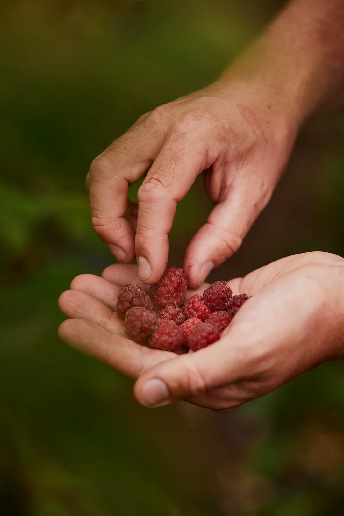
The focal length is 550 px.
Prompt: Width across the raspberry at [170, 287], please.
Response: 2.3 cm

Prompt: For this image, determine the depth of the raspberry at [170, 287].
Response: 29.2 cm

